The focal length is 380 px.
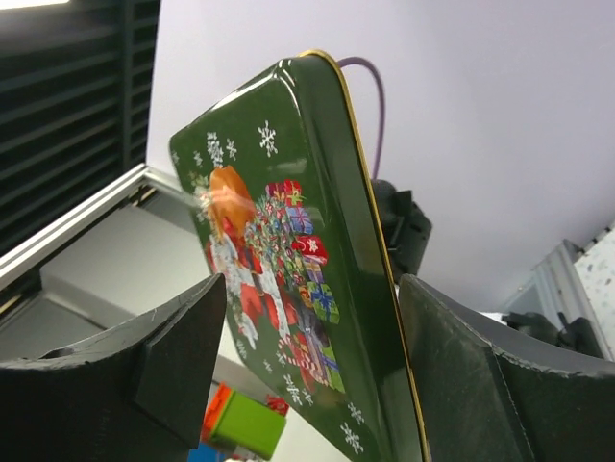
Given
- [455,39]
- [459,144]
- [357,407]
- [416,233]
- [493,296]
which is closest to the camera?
[357,407]

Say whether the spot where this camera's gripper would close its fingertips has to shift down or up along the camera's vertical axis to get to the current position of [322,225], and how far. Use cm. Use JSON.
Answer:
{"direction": "up", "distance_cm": 2.2}

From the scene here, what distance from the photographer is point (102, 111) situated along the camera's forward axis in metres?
2.843

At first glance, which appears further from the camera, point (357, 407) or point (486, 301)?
point (486, 301)

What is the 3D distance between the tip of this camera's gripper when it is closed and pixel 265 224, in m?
0.037

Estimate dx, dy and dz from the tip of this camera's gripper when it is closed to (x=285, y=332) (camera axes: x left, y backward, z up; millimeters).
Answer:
(13, -39, -30)

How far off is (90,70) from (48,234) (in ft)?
8.089

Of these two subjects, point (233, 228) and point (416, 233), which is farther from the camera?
point (416, 233)

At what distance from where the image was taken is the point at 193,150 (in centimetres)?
21.8

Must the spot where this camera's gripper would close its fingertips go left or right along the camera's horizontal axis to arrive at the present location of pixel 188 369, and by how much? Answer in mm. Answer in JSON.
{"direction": "left", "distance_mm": 34}

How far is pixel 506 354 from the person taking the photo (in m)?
0.071

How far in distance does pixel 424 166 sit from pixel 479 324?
69.2 cm

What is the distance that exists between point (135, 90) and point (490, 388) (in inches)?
136.99

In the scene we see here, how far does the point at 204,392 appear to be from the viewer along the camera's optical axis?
119 mm

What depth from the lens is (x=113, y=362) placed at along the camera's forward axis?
0.066m

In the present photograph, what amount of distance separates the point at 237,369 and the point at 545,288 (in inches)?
86.80

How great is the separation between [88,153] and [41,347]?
149.1 centimetres

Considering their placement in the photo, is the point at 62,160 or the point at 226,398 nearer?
the point at 226,398

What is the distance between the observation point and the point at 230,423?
2270 mm

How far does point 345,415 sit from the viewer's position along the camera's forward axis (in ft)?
0.530

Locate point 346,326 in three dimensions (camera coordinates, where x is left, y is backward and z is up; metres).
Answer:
(-0.011, -0.139, -0.033)

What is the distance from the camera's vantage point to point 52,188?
2715mm

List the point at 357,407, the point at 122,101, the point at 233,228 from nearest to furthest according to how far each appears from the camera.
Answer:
the point at 357,407 < the point at 233,228 < the point at 122,101

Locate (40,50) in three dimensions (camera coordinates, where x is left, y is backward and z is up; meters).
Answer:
(1.629, -2.219, 1.105)

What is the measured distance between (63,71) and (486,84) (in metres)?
2.701

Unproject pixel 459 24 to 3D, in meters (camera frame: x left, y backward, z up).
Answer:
(-0.227, -0.588, 0.333)

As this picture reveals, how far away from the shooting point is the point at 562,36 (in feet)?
1.839
